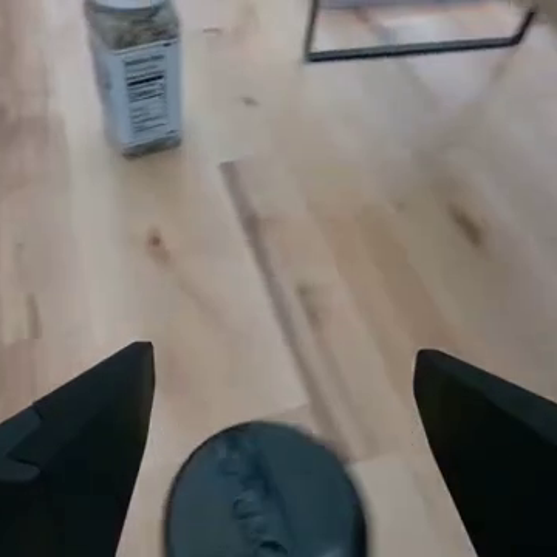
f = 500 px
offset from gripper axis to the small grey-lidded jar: 6.4 cm to the left; 8.9 cm up
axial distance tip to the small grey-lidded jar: 18.3 cm
